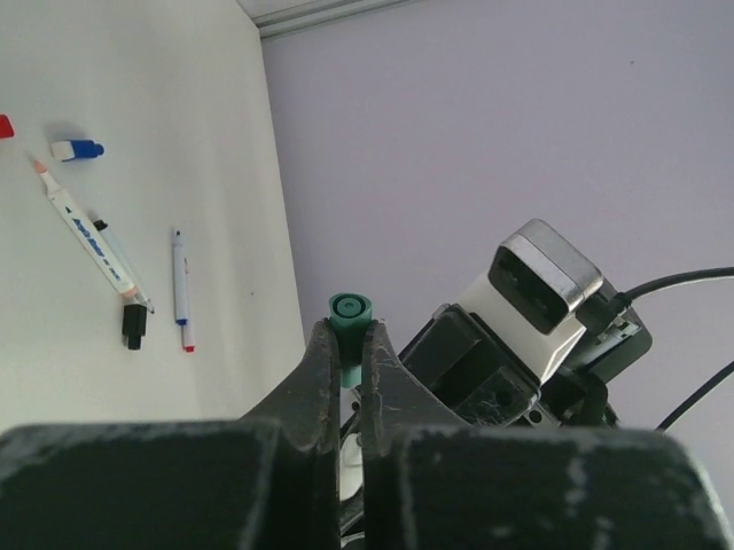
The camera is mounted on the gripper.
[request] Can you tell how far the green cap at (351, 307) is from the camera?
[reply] About 13.7 centimeters.
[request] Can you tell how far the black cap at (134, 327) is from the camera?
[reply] About 36.2 centimeters.
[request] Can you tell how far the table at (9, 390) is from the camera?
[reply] About 26.3 centimeters.
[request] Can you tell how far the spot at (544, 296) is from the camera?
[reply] About 21.6 centimeters.
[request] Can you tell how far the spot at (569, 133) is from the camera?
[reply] About 76.3 centimeters.
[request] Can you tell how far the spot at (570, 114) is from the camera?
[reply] About 76.3 centimeters.
